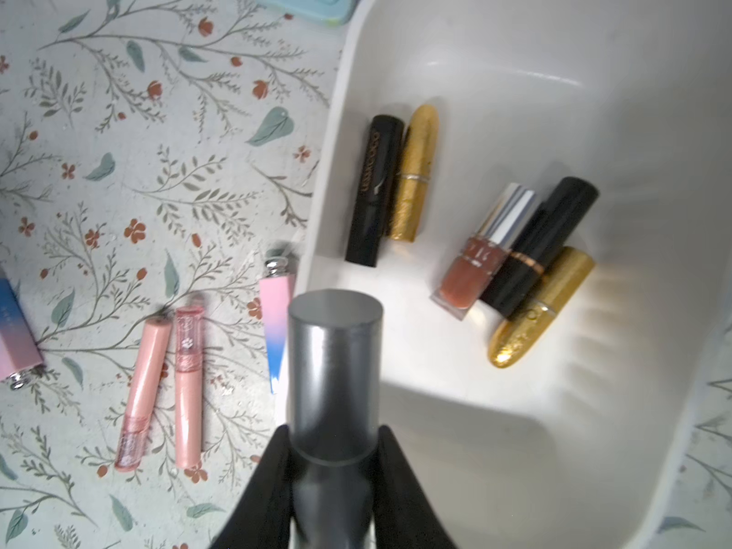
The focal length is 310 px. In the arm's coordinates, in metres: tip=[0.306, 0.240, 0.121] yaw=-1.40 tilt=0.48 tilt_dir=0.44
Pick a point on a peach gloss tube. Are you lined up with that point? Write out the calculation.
Peach gloss tube: at (157, 326)
Going straight down, the gripper lands at: (339, 444)
Error right in the image ≈ -0.140 m
Error up in the image ≈ 0.012 m
Image right, in the arm's axes = (cos(yaw), sin(yaw)) = (cos(-1.40), sin(-1.40)) = (0.170, -0.985)
Image up, in the arm's axes = (-sin(yaw), cos(yaw)) = (0.985, 0.170)
Move = error right × image right + error up × image up = -0.140 × (0.170, -0.985) + 0.012 × (0.985, 0.170) = (-0.012, 0.140) m
Target = tip + move = (0.306, 0.240) + (-0.012, 0.140) = (0.294, 0.380) m
Distance to move = √((-0.012)² + 0.140²) = 0.141 m
Lined up (within 0.02 m)? 0.141 ≥ 0.02, so no
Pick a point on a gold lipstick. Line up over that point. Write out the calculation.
Gold lipstick: at (517, 334)
Going straight down, the gripper lands at: (339, 444)
Error right in the image ≈ 0.090 m
Error up in the image ≈ 0.015 m
Image right, in the arm's axes = (cos(yaw), sin(yaw)) = (cos(-1.40), sin(-1.40)) = (0.170, -0.985)
Image up, in the arm's axes = (-sin(yaw), cos(yaw)) = (0.985, 0.170)
Move = error right × image right + error up × image up = 0.090 × (0.170, -0.985) + 0.015 × (0.985, 0.170) = (0.030, -0.086) m
Target = tip + move = (0.306, 0.240) + (0.030, -0.086) = (0.336, 0.154) m
Distance to move = √(0.030² + (-0.086)²) = 0.091 m
Already lined up (within 0.02 m)? 0.091 ≥ 0.02, so no
